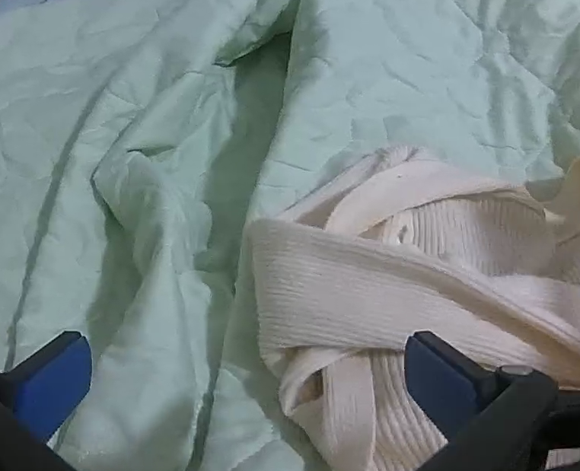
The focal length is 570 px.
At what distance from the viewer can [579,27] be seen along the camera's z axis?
0.413m

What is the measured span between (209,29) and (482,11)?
0.230 metres

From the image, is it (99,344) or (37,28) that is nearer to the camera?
(99,344)

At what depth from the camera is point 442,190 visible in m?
0.330

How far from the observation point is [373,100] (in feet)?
1.270

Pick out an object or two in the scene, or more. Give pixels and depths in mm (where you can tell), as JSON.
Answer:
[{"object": "cream sweater", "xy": [504, 271]}, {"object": "big green quilt", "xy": [100, 134], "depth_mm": 369}]

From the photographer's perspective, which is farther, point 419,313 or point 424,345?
point 419,313

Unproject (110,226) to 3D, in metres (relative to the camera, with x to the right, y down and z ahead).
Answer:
(-0.112, -0.006, 0.341)

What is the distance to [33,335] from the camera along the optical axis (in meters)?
0.298

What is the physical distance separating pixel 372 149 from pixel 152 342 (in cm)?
18.5

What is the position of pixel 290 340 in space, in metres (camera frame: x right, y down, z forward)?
(0.000, 0.048, 0.254)

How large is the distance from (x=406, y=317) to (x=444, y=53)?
0.264 m

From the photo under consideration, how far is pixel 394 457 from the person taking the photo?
223mm

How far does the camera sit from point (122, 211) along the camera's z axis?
0.339 meters

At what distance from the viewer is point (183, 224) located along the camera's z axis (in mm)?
330

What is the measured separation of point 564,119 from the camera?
38.9cm

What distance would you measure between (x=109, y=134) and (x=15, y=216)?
0.087 m

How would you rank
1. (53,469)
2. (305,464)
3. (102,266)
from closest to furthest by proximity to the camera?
(53,469), (305,464), (102,266)
